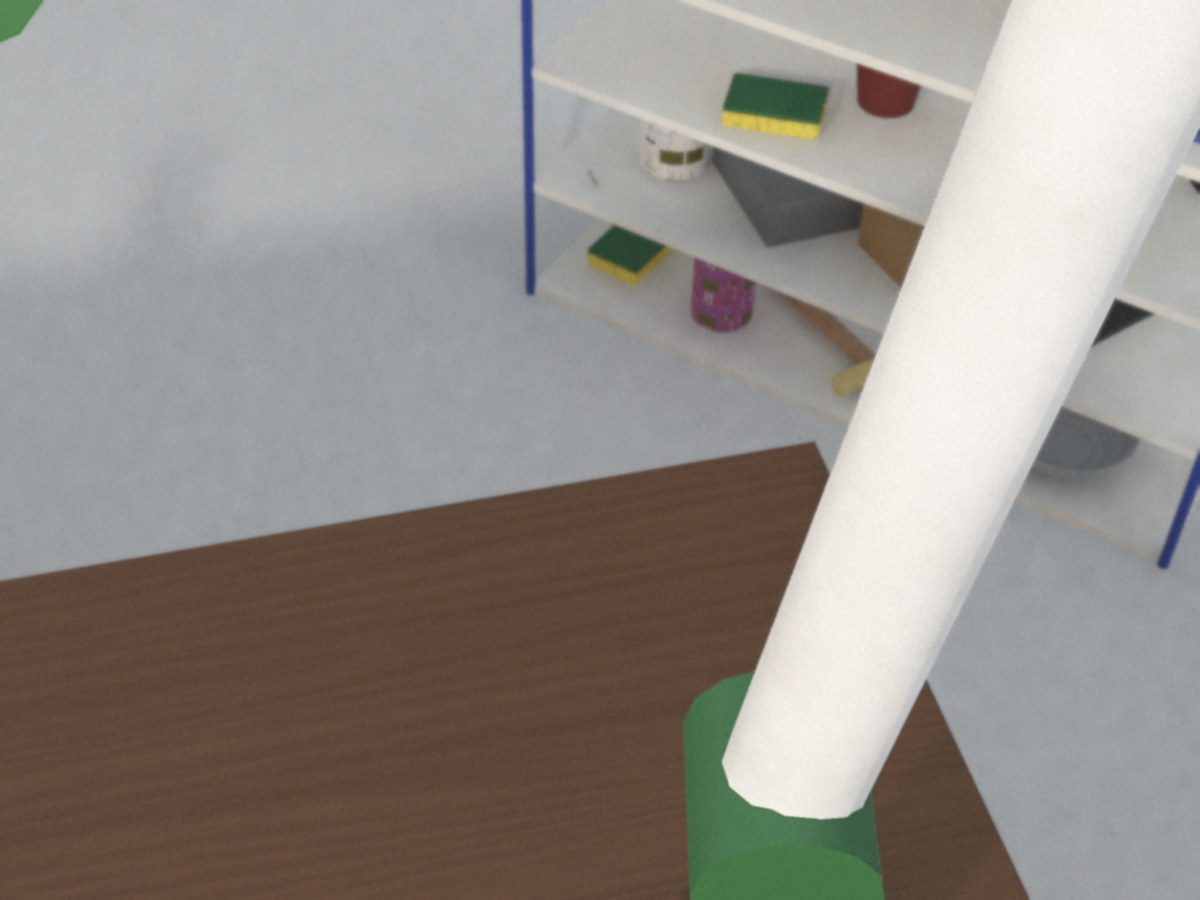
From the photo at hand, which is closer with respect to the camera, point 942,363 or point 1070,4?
point 1070,4

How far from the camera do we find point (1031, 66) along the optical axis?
353mm

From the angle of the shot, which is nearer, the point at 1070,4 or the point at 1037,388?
the point at 1070,4

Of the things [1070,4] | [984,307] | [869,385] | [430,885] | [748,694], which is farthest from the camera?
[430,885]

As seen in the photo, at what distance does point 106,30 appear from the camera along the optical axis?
2.548 m

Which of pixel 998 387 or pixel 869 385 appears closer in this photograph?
pixel 998 387

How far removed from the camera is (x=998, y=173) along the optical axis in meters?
0.369

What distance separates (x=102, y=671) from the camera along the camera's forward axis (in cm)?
79.5

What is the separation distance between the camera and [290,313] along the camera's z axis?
2.128 meters

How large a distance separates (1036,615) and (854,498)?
4.722 feet

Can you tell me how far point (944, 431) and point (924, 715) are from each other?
397mm

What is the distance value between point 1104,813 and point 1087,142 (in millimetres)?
1414

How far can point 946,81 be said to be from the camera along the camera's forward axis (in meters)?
1.653

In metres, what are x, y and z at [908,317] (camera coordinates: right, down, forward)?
(0.071, -0.030, 0.408)

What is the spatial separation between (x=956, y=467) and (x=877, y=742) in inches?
4.54

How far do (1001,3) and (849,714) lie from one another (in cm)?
139.8

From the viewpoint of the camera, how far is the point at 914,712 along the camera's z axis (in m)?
0.787

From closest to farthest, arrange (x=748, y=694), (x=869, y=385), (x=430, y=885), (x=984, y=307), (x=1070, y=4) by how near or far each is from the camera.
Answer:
(x=1070, y=4) < (x=984, y=307) < (x=869, y=385) < (x=748, y=694) < (x=430, y=885)

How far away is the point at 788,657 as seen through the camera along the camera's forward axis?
1.612ft

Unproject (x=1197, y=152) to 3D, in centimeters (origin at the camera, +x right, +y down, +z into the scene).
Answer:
(53.1, -26.5, 158.2)

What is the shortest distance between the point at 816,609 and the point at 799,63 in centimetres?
155.3

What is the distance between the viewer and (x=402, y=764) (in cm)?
76.3

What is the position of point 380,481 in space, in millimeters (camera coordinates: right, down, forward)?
(-239, 34, 1938)
